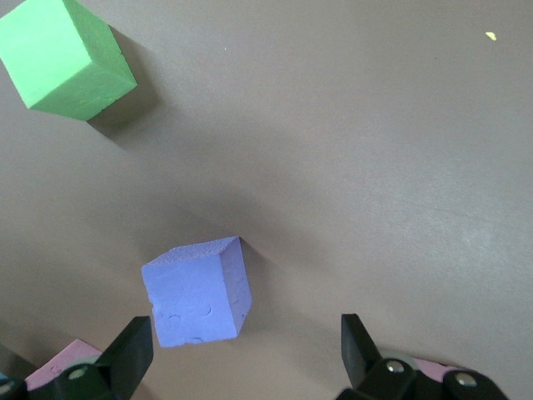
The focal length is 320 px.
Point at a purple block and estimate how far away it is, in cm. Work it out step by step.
Position in the image: (196, 282)
Edge pixels: (152, 303), (247, 284)
Apparent size = √((247 − 152)² + (303 − 284)²) = 97 px
Actual size ≈ 7.3 cm
Depth = focal length × actual size / apparent size = 320 × 7.3 / 97 = 24.1 cm
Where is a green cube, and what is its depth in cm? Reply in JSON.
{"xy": [65, 64], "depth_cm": 21.4}
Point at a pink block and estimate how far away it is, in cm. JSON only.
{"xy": [78, 349], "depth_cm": 29.1}
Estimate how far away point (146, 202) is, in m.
0.280
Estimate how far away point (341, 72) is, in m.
0.250
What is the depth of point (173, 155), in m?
0.274
